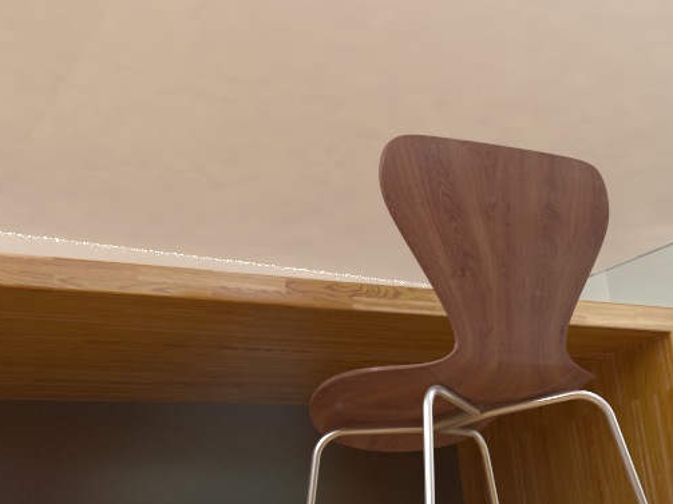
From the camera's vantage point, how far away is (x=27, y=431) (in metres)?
2.33

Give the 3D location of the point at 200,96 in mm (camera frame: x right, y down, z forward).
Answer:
(-773, -880, 6683)

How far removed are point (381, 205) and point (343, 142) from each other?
3.49 ft

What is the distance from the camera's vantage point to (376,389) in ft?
5.18

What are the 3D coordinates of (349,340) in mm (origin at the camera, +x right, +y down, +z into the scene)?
(23, 155, 2098)

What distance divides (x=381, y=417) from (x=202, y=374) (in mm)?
641

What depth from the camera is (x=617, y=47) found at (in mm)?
6358

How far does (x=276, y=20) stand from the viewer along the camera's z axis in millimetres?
6002

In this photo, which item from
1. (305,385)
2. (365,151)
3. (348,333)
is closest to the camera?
(348,333)

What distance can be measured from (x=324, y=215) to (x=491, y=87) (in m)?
2.03

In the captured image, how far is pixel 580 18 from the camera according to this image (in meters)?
6.07

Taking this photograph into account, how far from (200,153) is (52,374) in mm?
5257

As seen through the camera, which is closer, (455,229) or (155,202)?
(455,229)

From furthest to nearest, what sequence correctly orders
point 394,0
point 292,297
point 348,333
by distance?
point 394,0 > point 348,333 > point 292,297

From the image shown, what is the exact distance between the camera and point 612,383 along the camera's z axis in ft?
7.78

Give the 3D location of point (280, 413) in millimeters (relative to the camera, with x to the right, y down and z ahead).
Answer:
(-123, 352, 2609)

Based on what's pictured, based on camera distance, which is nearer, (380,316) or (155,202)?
(380,316)

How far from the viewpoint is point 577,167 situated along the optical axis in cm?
171

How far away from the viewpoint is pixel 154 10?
230 inches

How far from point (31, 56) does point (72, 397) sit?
13.5ft

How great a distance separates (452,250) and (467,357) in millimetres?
141

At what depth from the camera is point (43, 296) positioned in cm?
170

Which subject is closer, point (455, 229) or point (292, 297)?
point (455, 229)
